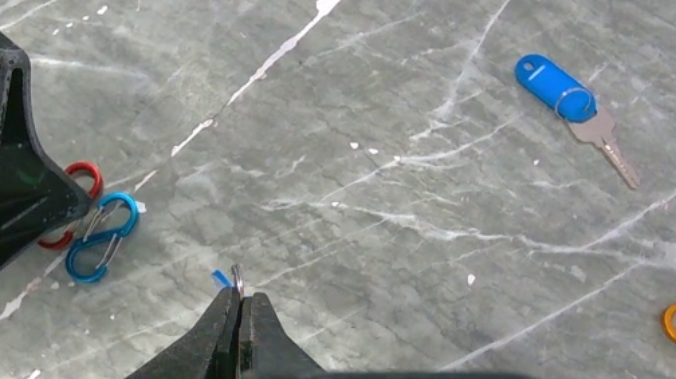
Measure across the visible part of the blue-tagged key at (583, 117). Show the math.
Real size ≈ 1.9 cm
Edges: (571, 131), (596, 105)
Apparent size = √((596 − 571)² + (131 − 105)²) = 36 px
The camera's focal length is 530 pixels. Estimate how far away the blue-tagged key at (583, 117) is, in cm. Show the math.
Distance = focal length × real size / apparent size = 530 × 1.9 / 36 = 28.0 cm
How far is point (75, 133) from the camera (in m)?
0.30
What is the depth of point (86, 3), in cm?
32.0
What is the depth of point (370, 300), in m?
0.27
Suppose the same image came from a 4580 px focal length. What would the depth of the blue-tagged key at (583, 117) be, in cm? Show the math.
Distance = focal length × real size / apparent size = 4580 × 1.9 / 36 = 241.7 cm
